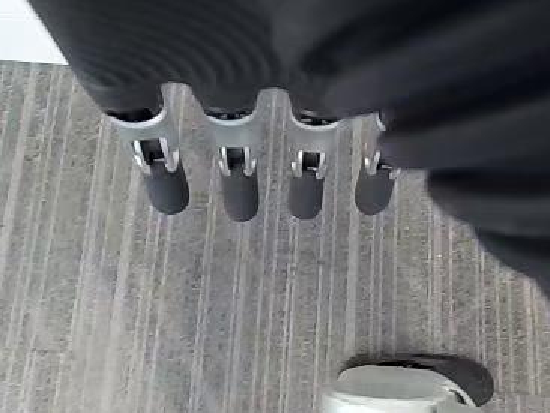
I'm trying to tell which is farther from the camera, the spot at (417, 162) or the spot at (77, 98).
spot at (77, 98)
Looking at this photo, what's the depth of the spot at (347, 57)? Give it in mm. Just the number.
72
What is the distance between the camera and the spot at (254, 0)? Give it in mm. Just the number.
72
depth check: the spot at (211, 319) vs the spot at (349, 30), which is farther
spot at (211, 319)
